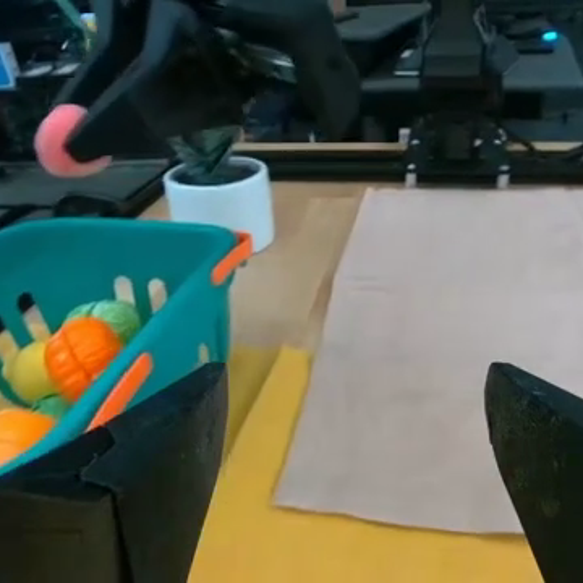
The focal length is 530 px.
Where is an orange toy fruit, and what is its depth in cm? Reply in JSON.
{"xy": [83, 347], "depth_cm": 28.4}
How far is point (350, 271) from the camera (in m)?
0.461
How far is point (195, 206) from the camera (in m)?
0.468
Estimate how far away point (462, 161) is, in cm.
62.0
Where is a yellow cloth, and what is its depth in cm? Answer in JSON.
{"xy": [266, 543], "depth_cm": 24.3}
